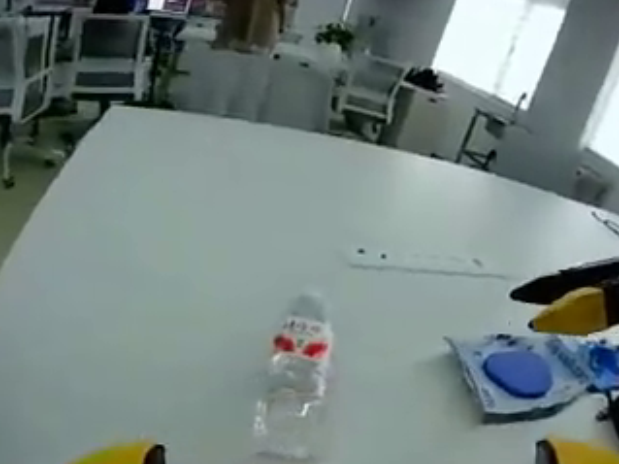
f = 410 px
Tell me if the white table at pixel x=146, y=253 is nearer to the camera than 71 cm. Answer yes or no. yes
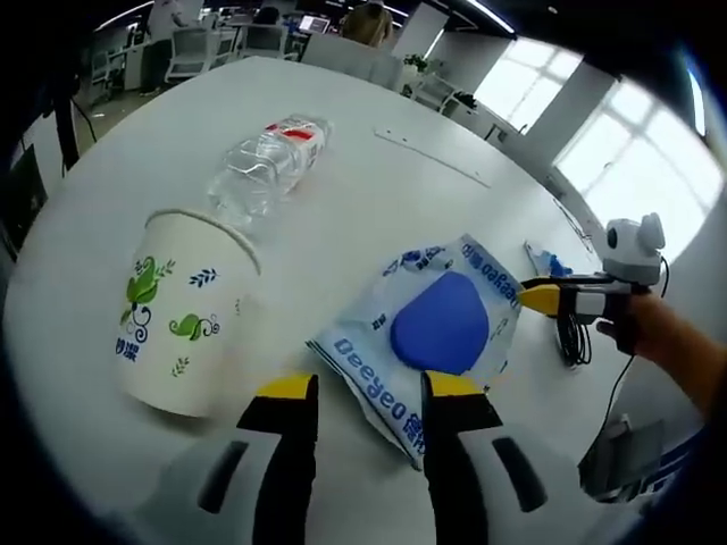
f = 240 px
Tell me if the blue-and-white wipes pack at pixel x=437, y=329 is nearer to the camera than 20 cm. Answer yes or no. yes
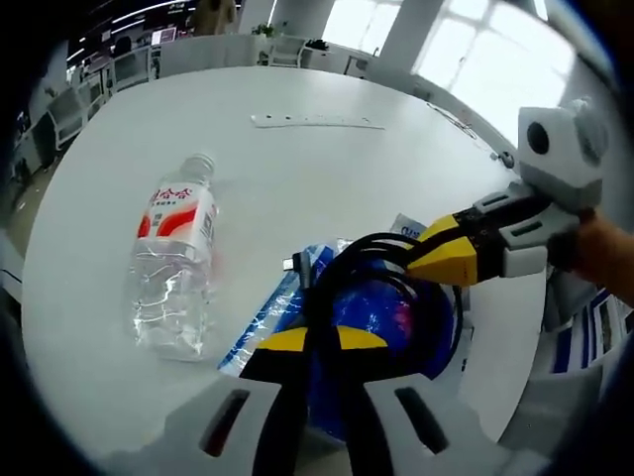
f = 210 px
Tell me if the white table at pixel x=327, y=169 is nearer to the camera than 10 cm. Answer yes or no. no
